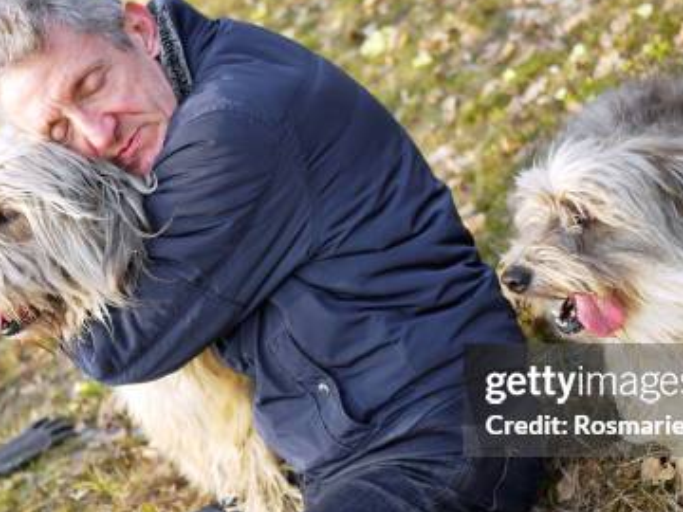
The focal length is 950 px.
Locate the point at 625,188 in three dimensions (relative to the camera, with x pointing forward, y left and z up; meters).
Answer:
(2.94, -0.88, 0.21)

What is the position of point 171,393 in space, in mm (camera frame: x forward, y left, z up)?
(3716, 665, -539)

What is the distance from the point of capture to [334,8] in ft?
30.0

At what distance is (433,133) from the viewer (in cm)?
644

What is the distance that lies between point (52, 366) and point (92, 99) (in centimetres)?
430

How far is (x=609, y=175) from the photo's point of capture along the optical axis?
9.75ft

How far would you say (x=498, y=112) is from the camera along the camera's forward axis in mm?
6075

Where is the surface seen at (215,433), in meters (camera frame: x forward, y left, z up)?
(3.80, 0.51, -0.71)

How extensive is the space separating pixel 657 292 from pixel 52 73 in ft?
6.92

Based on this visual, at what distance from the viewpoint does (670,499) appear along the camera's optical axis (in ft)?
10.6

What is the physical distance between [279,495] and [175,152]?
153cm

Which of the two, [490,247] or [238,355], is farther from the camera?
[490,247]

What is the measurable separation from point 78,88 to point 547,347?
2.00 meters

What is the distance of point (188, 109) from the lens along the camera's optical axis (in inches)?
122

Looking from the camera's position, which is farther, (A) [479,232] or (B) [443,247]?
(A) [479,232]

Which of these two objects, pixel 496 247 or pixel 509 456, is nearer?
pixel 509 456

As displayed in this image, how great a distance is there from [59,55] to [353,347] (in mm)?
1398

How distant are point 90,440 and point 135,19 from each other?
9.73ft

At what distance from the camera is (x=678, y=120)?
12.3ft

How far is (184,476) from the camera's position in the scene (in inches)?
181

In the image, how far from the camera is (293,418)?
3.27 m
